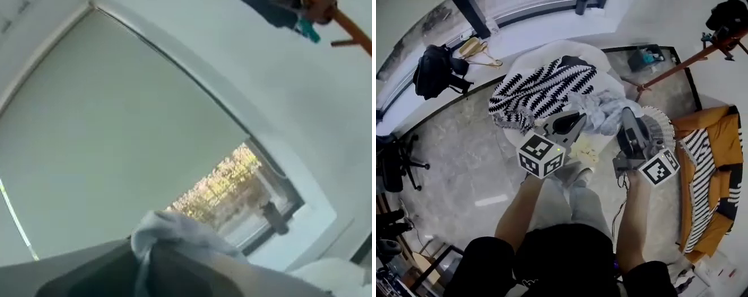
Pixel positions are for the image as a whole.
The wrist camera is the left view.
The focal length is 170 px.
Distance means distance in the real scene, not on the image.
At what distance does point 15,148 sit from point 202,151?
56.96 inches

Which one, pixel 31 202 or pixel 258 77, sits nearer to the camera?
pixel 258 77

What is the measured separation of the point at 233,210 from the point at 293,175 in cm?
39.4

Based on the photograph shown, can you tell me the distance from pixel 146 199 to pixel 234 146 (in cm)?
54.3

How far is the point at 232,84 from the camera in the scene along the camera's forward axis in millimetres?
750

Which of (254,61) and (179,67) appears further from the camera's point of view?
(179,67)

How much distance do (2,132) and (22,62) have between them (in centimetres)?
66.8

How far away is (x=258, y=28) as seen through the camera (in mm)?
776

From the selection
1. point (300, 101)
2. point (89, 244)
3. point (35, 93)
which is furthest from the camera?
point (35, 93)

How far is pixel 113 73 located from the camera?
987mm

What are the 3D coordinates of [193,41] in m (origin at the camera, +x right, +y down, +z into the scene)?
(0.057, -0.525, 0.779)

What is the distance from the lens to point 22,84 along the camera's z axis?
1.025 m

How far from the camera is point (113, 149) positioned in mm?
914

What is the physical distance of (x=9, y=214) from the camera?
86.8 centimetres

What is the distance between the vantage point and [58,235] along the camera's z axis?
2.783ft

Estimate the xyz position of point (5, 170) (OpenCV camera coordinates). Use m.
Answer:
(-1.498, 0.182, 0.922)

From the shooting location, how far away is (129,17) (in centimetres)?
93.2
